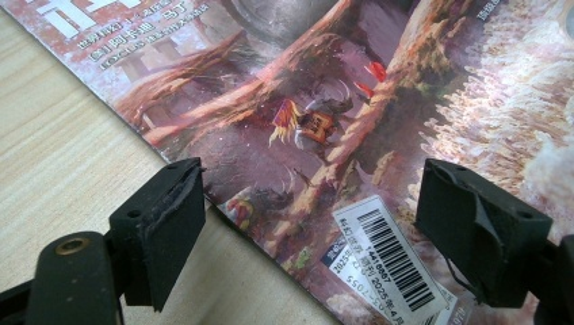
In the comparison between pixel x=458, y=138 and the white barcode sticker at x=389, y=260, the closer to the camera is the white barcode sticker at x=389, y=260.
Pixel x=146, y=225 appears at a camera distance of 0.06 m.
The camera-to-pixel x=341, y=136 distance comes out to 0.12 m.
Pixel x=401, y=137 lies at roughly 0.12 m from the camera.
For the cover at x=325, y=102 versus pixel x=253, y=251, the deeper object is the cover at x=325, y=102.
